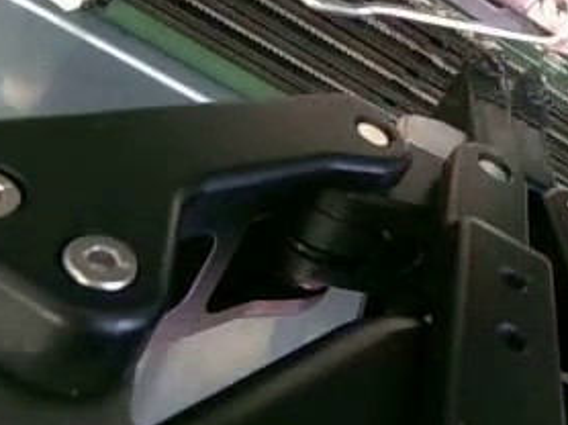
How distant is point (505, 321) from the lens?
0.269 feet

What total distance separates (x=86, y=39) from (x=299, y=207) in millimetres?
113

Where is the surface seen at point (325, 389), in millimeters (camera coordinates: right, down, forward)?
(4, 16, 76)

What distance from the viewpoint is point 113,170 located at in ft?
0.286

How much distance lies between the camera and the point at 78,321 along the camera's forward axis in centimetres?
7.1

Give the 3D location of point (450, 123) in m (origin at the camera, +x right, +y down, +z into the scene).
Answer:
(0.030, -0.016, 0.143)

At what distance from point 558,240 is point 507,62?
0.089 metres

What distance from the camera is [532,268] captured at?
0.093 meters

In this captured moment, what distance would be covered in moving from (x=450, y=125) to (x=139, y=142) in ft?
0.221

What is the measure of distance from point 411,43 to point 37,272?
135 mm

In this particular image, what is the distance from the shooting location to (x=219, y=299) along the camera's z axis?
0.348 feet

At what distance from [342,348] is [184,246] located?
0.025 meters

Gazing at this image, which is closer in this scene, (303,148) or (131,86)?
(303,148)

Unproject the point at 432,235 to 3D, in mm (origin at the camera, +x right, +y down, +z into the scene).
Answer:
(20, 3, 109)

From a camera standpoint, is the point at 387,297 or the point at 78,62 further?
the point at 78,62

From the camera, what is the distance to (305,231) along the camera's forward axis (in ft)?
0.354

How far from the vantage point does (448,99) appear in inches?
5.94

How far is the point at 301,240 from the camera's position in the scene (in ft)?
0.356

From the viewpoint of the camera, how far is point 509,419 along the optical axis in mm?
70

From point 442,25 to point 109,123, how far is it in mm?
114
